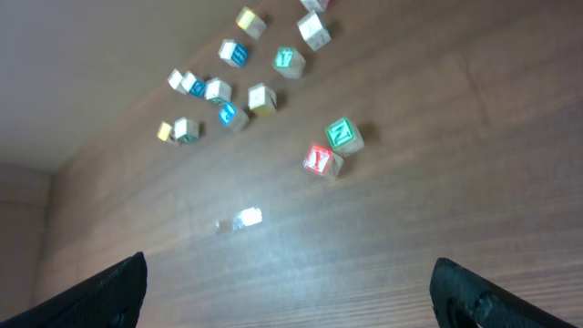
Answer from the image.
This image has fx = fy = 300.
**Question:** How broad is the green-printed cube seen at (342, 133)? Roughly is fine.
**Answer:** About 3 cm.

